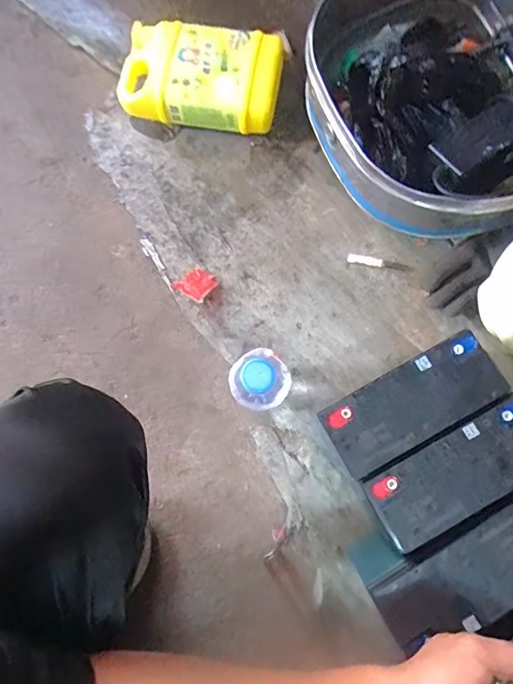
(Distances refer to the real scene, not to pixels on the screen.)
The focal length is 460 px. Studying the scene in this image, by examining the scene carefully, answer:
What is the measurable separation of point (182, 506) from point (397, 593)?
30.0 cm

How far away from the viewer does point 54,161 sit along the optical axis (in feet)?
2.342

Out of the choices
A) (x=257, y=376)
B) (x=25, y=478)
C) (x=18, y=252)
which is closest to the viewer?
(x=25, y=478)

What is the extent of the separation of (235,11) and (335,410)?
721 millimetres

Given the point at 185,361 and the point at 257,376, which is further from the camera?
the point at 185,361

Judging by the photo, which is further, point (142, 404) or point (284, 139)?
point (284, 139)

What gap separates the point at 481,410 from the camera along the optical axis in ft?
1.468

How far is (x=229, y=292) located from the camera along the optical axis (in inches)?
25.64

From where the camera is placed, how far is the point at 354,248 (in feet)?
2.146

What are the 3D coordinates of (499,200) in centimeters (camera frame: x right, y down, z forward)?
(26.9, -15.6, 50.4)

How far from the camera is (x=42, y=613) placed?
0.279 meters

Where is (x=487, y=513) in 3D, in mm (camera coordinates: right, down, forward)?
(216, 160, 428)

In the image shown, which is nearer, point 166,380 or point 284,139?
point 166,380

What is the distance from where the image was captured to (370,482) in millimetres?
443

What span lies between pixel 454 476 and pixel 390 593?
0.401 ft

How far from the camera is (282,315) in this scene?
2.116ft

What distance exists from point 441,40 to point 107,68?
53.3cm

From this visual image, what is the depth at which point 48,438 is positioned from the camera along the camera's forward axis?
279mm

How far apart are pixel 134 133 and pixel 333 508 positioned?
60.9cm

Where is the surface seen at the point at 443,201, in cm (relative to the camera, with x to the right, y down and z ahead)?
(21.3, -15.9, 51.8)

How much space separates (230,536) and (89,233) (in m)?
0.475

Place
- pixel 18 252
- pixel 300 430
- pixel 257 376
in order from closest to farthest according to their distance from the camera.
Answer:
pixel 257 376, pixel 300 430, pixel 18 252

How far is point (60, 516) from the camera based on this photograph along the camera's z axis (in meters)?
0.285
